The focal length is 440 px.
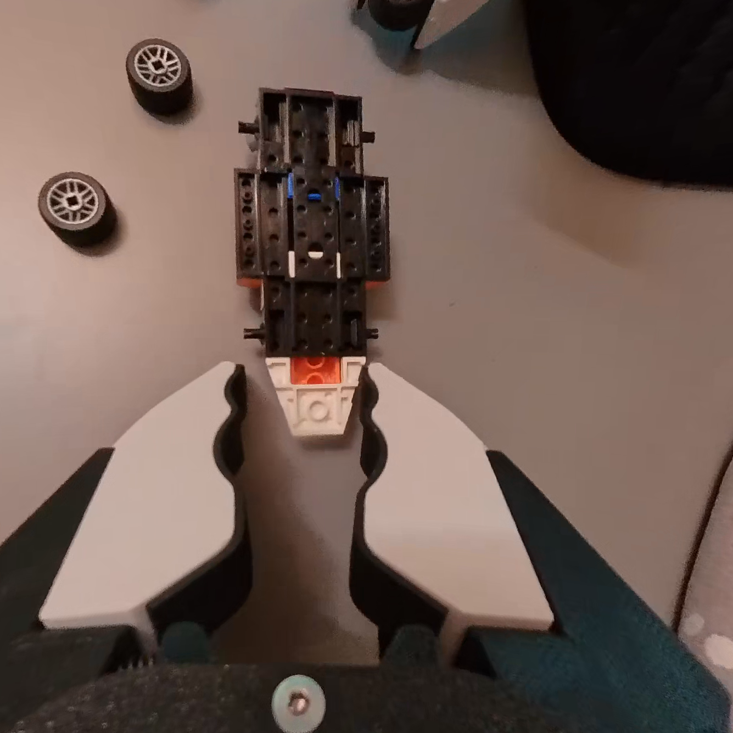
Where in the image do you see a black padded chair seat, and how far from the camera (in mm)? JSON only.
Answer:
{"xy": [692, 43], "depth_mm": 203}

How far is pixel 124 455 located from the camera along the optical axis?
0.08 metres

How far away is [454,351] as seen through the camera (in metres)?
0.17

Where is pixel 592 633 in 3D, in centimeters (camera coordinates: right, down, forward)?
(3.0, 3.7, 6.3)

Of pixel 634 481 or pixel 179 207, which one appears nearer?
pixel 179 207

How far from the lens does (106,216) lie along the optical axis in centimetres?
13.3

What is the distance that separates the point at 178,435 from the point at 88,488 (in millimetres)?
21

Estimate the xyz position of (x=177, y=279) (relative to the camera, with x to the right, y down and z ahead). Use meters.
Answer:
(-0.065, -0.029, 0.144)

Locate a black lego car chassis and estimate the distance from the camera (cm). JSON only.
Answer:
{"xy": [314, 228], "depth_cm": 13.8}

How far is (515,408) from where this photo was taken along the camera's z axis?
0.17 m

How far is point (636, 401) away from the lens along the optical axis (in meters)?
0.19

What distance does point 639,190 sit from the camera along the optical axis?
21.1 cm

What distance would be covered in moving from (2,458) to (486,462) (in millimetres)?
136

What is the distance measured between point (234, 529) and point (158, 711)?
2.9 centimetres

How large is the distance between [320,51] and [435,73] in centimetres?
4.6

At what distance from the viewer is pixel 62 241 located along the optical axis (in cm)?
13.4

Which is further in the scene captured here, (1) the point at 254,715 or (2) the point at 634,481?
(2) the point at 634,481

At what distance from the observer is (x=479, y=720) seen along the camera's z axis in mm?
47
